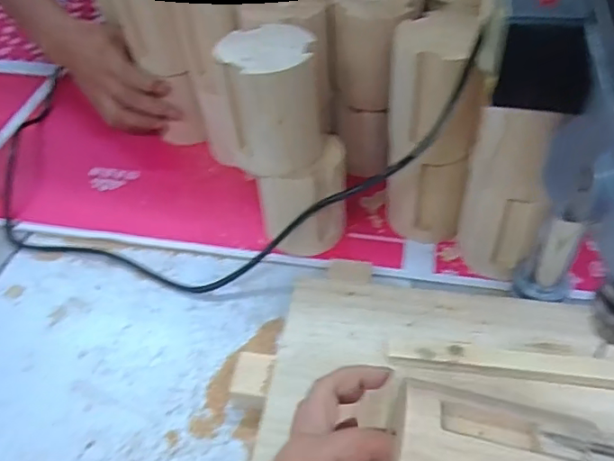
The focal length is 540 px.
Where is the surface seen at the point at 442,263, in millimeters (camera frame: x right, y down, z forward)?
(129, 31, 518)

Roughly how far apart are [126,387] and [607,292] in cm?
36.5

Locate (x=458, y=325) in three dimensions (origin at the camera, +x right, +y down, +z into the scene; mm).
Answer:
(120, 75, 431)

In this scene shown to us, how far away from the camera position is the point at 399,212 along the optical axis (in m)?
0.530

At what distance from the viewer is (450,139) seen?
1.476ft

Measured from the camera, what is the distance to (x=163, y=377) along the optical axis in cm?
45.5

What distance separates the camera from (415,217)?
0.521 m

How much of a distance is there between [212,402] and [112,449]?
0.081 meters

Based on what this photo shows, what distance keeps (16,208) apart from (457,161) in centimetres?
47.3

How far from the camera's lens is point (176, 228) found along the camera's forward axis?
582 millimetres

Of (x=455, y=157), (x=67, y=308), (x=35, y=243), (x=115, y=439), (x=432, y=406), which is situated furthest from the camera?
(x=35, y=243)

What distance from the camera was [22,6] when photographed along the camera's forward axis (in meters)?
0.673

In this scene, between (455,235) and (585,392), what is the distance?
0.186 meters

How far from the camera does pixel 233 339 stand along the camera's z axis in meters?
0.477

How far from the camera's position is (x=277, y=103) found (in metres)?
0.420

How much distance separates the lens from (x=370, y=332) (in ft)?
1.424

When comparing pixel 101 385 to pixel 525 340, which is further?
pixel 101 385

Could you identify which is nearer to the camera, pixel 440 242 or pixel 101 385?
pixel 101 385

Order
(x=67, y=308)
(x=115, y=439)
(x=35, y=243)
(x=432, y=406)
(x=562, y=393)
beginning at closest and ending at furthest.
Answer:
(x=432, y=406)
(x=562, y=393)
(x=115, y=439)
(x=67, y=308)
(x=35, y=243)

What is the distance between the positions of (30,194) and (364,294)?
1.331ft

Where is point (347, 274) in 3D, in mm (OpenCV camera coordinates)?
(36, 39, 486)

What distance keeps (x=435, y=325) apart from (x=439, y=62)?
204 mm

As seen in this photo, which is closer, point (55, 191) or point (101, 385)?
point (101, 385)
